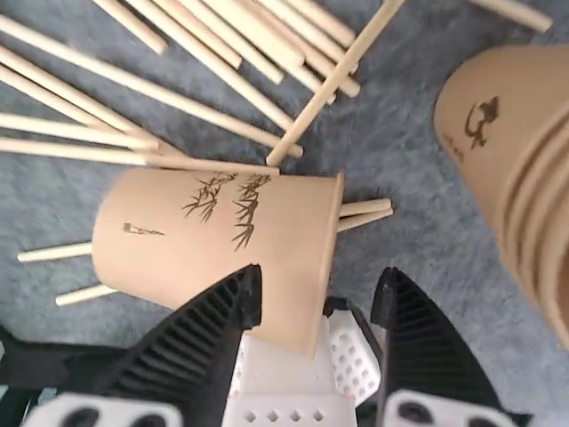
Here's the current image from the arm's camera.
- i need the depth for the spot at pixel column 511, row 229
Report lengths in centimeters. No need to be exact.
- 10 cm
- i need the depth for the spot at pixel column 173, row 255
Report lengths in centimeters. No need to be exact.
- 16 cm
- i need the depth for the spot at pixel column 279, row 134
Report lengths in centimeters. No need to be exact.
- 18 cm
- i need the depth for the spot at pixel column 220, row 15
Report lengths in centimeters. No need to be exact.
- 16 cm
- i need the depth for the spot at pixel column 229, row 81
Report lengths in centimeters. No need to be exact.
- 17 cm
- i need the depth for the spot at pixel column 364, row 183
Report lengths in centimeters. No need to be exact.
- 19 cm
